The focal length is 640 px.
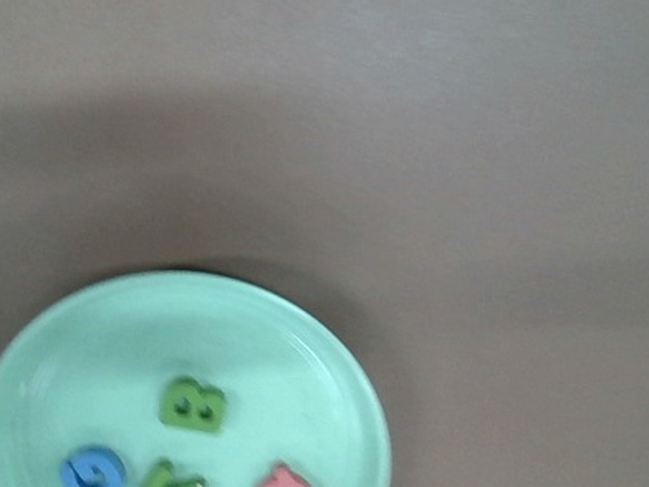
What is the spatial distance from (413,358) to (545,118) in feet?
0.42

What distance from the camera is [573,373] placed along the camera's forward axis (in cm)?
33.1

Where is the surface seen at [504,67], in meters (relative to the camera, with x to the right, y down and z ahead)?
(0.078, -0.076, 0.292)

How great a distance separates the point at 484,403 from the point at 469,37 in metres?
0.18

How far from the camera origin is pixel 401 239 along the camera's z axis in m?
0.31

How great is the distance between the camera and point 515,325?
0.32 meters

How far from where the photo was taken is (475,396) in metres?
0.33

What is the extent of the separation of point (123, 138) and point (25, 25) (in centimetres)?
6.2

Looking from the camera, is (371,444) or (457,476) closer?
(371,444)

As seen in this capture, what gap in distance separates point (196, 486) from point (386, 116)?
0.671ft

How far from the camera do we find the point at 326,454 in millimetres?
324

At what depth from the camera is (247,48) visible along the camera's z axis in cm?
28.0

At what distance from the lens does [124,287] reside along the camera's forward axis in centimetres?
27.9

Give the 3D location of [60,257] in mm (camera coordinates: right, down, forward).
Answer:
(-125, 7, 293)

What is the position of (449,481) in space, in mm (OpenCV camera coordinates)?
(66, 126, 340)

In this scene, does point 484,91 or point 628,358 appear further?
point 628,358

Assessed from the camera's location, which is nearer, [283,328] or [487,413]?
[283,328]

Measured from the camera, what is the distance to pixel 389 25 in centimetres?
28.4

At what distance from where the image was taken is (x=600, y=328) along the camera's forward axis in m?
0.33

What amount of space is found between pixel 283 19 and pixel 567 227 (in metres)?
0.16

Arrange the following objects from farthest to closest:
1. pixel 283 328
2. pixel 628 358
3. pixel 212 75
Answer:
1. pixel 628 358
2. pixel 283 328
3. pixel 212 75

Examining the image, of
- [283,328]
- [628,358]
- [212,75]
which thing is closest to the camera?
[212,75]

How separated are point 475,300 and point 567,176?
0.07 metres
